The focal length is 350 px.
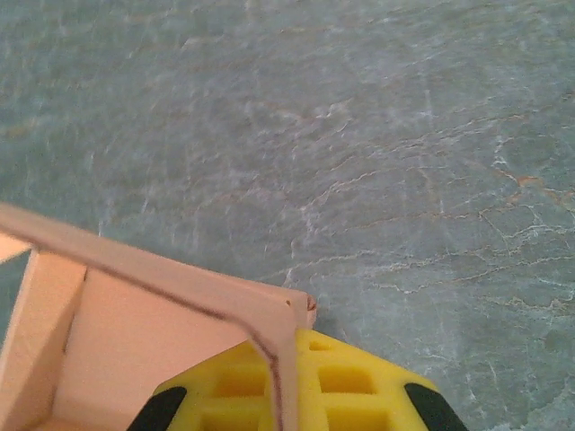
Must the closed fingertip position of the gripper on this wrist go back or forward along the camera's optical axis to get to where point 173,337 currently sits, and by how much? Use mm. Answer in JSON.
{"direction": "forward", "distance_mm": 119}

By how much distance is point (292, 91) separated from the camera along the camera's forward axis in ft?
0.91

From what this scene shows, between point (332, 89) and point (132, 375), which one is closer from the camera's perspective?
point (132, 375)

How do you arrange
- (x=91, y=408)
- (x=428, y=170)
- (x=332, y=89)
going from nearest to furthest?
(x=91, y=408) → (x=428, y=170) → (x=332, y=89)

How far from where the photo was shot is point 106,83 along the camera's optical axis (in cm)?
29.2

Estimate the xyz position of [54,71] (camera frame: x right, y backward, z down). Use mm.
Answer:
(-204, -300, -122)

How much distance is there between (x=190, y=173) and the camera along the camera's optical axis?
260 millimetres

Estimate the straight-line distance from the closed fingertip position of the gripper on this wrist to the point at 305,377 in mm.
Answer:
27

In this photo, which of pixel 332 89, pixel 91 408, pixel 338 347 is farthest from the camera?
pixel 332 89

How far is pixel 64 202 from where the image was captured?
259 millimetres

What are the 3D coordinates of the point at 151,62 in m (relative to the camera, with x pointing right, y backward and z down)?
(-0.119, -0.296, -0.128)

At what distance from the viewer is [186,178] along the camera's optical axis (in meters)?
0.26

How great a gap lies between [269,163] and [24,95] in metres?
0.22

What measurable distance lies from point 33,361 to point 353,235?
0.20 meters

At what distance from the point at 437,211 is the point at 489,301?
6.5cm

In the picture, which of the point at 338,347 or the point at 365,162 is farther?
the point at 365,162

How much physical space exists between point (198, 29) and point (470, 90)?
0.23 meters

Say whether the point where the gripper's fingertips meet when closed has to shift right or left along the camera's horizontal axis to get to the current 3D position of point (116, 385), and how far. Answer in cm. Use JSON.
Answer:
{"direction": "left", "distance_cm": 10.6}

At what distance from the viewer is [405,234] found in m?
0.23

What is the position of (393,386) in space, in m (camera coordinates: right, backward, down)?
(0.018, -0.063, 0.031)

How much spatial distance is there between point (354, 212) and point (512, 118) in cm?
14.0

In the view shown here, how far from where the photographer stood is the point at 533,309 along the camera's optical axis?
8.45 inches

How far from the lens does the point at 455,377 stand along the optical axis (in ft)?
0.67

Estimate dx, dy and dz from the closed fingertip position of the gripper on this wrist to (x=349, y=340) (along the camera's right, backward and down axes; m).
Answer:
(0.035, -0.122, 0.044)

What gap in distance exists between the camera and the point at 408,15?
0.29 meters

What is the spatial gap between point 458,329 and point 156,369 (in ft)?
0.61

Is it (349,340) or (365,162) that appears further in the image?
(365,162)
